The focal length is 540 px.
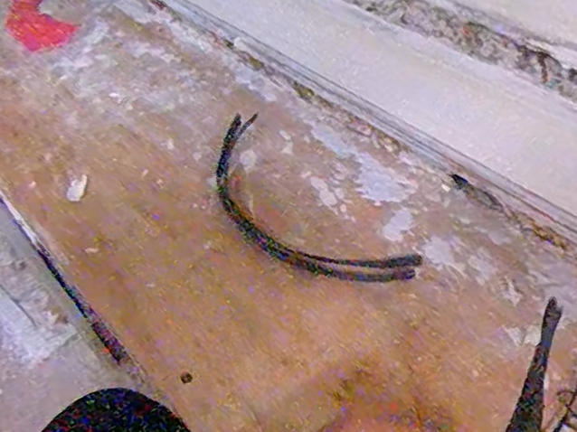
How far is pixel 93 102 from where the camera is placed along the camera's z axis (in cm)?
59.0

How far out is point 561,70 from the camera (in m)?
0.523

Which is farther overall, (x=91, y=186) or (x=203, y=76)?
(x=203, y=76)

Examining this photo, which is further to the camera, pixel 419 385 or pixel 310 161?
pixel 310 161

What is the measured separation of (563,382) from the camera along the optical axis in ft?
1.177

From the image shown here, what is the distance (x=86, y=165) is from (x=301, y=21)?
0.286m

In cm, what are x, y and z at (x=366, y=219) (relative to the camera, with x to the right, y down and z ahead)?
(6.7, 0.3, 46.4)

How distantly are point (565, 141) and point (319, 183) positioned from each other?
210 mm

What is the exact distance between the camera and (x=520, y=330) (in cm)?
38.9

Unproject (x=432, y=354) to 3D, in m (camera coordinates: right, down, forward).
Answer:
(0.103, 0.099, 0.388)

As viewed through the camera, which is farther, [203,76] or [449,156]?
[203,76]

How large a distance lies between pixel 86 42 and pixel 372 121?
40.4 centimetres

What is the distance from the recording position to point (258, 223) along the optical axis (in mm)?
475

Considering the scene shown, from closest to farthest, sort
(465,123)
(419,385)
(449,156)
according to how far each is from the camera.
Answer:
(419,385) → (449,156) → (465,123)

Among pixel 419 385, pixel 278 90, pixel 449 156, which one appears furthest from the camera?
pixel 278 90

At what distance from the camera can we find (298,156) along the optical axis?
0.520m

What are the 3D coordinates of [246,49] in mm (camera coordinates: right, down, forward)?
(-44, -175, 570)

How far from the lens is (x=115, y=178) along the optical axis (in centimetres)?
51.7

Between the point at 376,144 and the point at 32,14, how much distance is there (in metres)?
0.508

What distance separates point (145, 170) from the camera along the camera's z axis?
517 mm

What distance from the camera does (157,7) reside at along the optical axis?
2.213 ft

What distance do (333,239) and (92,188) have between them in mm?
233

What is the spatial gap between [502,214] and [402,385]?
17.3 cm
